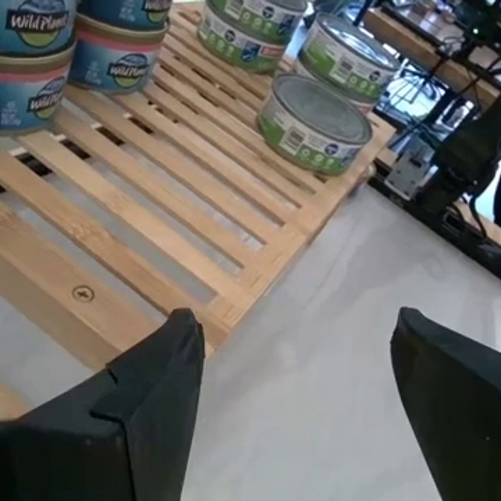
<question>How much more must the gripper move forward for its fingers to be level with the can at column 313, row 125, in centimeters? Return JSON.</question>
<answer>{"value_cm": 22.5}</answer>
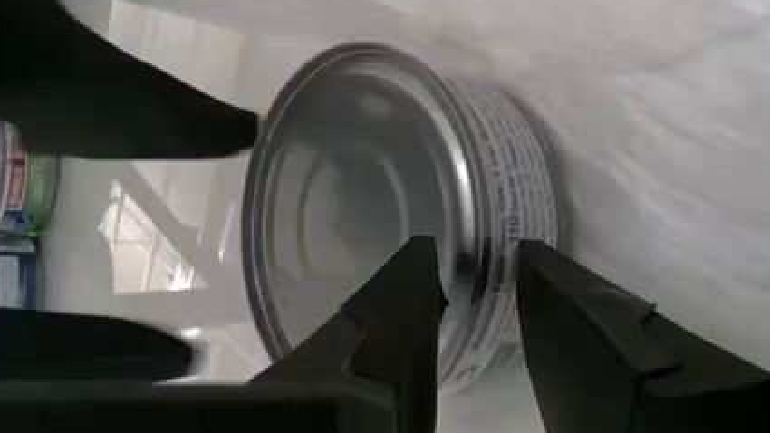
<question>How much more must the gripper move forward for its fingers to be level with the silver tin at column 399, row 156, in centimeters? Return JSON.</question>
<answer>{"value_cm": 2.0}</answer>
